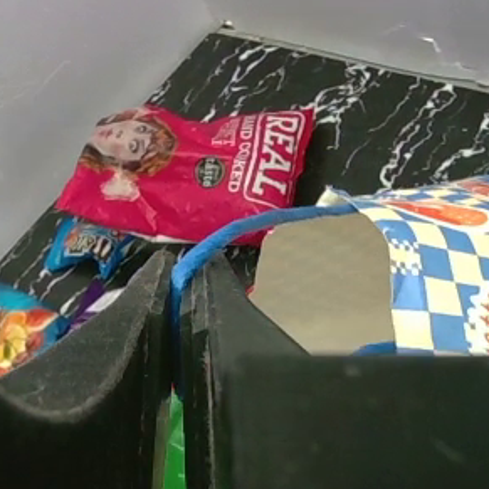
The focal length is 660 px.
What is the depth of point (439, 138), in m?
0.653
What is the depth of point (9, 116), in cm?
80.1
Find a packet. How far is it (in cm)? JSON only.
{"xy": [0, 328], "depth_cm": 67.1}
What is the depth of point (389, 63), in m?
0.747
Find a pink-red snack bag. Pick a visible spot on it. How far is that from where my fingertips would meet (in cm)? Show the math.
Where the fingertips would meet: pixel (183, 262), depth ≈ 14.9 cm
Pink-red snack bag: pixel (160, 173), depth ≈ 66.8 cm
Ahead = object depth − fingertip depth = 66.8 − 14.9 = 51.9 cm
Right of the fingertips ≈ -5.2 cm
Down from the fingertips ≈ -3.1 cm
Straight-line distance = √(ahead² + right² + down²) = √(51.9² + (-5.2)² + (-3.1)²) = 52.3 cm
